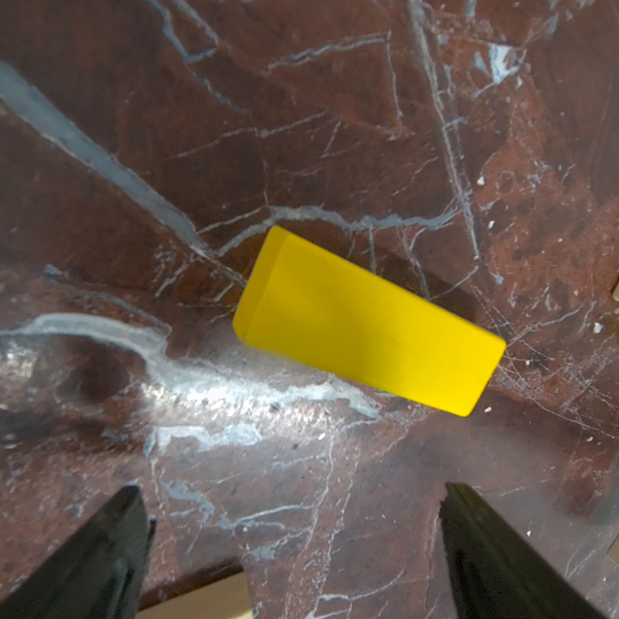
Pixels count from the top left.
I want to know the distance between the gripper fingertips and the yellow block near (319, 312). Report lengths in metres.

0.047 m

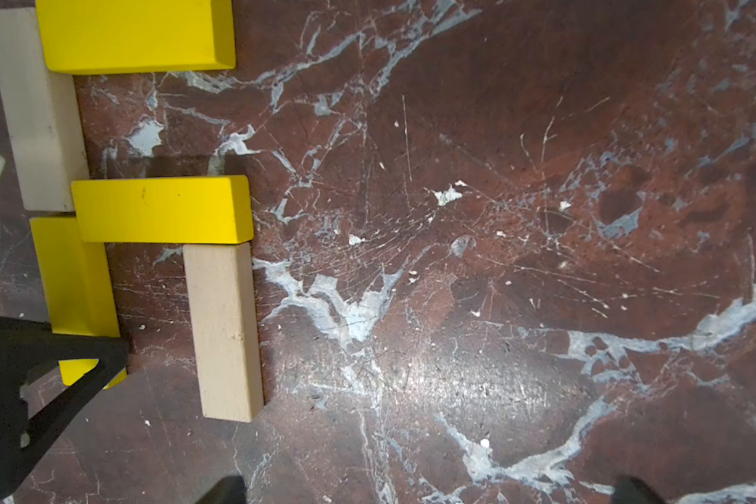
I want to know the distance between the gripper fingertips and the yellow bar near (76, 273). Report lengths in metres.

0.229 m

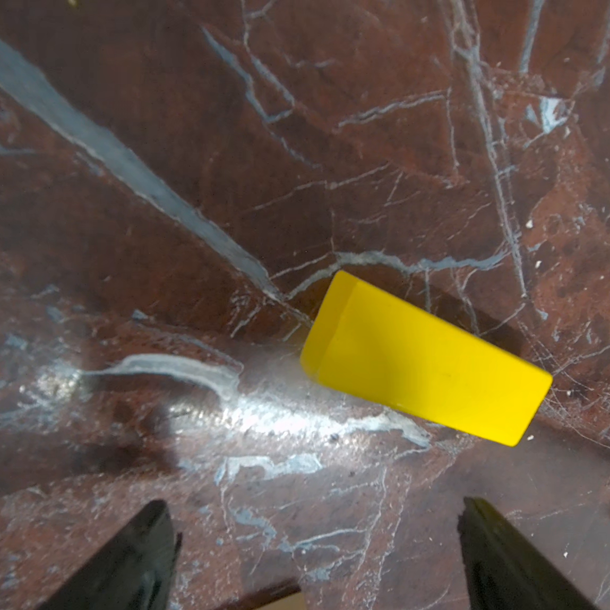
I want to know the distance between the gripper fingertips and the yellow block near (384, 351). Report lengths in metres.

0.046 m

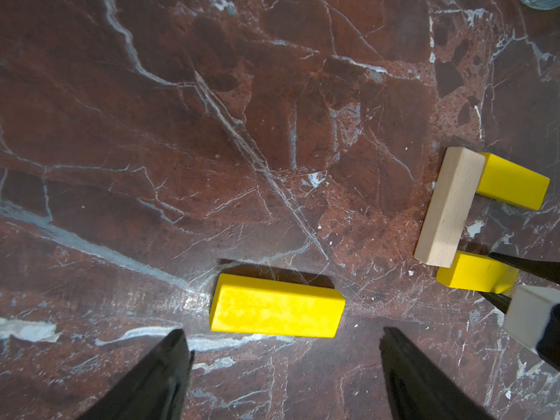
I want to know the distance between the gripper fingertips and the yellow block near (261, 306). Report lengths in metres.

0.060 m

